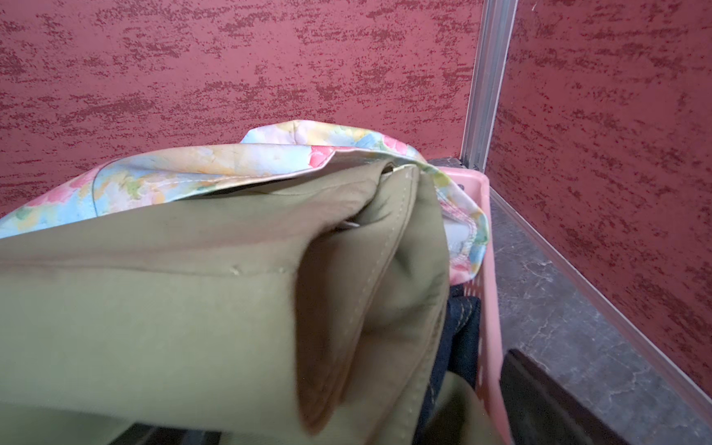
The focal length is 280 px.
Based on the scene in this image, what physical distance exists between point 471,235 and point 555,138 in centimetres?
25.2

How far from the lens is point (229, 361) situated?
0.064 meters

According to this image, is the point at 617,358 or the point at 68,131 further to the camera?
the point at 68,131

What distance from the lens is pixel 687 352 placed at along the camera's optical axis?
0.236 metres

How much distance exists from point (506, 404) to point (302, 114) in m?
0.413

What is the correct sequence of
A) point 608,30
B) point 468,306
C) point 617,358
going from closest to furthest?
point 468,306 → point 617,358 → point 608,30

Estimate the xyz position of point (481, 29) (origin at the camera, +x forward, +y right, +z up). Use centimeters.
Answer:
(39.2, 18.5, 26.5)

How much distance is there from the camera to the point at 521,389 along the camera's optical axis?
0.085 meters

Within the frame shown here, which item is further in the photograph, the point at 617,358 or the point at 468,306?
the point at 617,358

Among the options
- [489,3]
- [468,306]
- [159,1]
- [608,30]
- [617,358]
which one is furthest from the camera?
[489,3]

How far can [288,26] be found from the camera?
14.09 inches

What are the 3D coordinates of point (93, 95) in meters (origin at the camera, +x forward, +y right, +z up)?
(0.369, -0.350, 0.159)

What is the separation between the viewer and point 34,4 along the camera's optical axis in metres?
0.311

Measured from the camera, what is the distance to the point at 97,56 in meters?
0.345

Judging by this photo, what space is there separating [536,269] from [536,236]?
0.134m

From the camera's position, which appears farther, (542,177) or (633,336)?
(542,177)

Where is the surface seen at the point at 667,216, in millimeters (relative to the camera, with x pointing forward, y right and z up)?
(232, 269, 5)

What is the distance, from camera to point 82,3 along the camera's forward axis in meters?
0.316

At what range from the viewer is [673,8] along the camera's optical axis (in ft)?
0.671

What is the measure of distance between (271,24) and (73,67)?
0.836 feet

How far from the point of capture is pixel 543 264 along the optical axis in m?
0.277

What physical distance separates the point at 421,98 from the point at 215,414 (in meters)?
0.459
